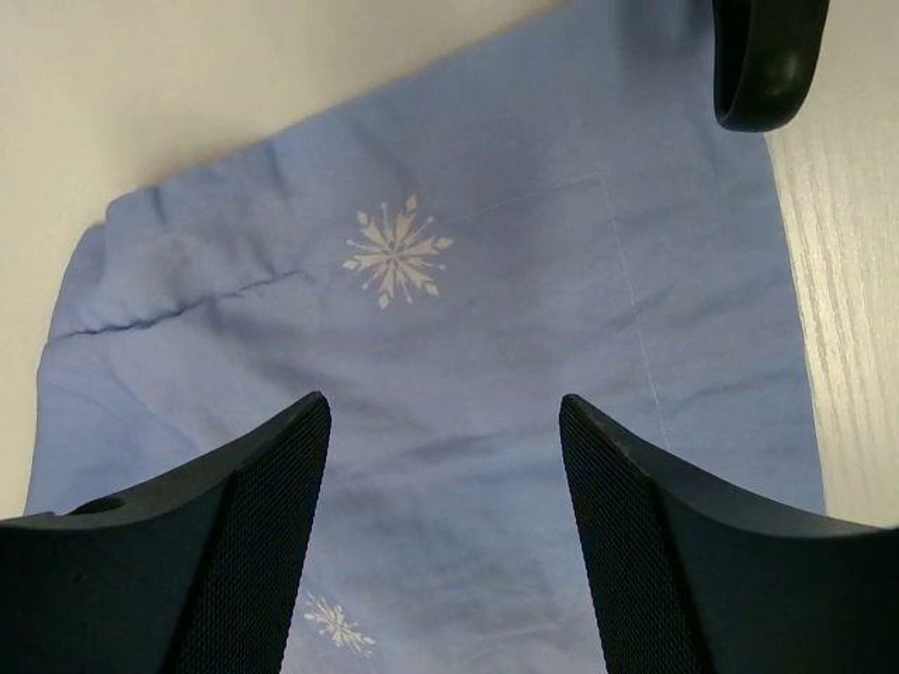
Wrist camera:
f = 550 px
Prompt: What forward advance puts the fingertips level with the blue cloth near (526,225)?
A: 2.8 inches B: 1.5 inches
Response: A

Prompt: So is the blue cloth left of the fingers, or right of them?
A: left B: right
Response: B

